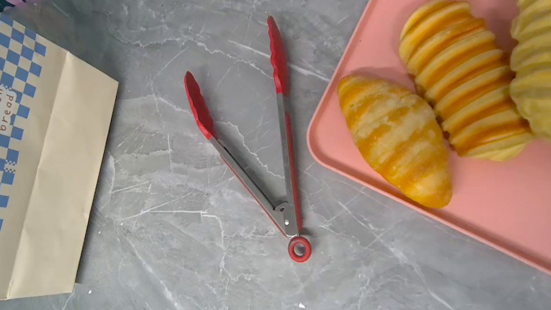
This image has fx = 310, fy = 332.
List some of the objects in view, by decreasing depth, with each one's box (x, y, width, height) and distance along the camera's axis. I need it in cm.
- red tongs: [185, 17, 127, 246]; 31.0 cm
- yellow bread: [337, 75, 115, 133]; 25.5 cm

